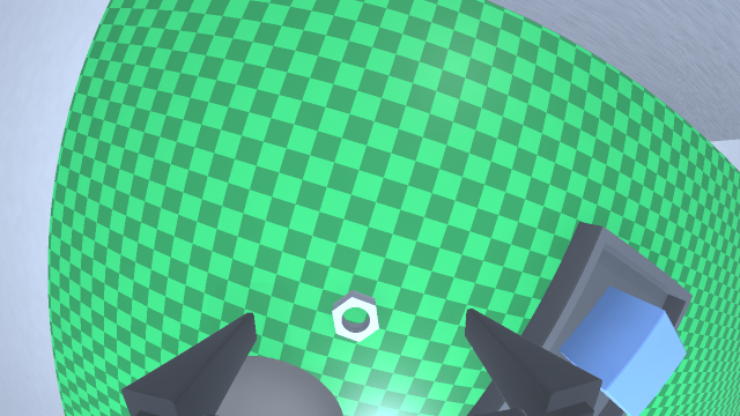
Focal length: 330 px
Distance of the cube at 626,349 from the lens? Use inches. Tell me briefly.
4.4 in from the camera.
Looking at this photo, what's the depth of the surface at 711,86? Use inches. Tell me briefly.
16.3 in.
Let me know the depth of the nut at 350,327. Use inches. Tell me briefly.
Estimated at 5.7 in.
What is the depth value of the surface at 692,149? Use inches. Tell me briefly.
Depth: 5.8 in.
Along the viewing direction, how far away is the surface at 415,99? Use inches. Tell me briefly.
Its depth is about 5.6 in.
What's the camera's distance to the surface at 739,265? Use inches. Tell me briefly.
The surface at 739,265 sits about 6.2 in away.
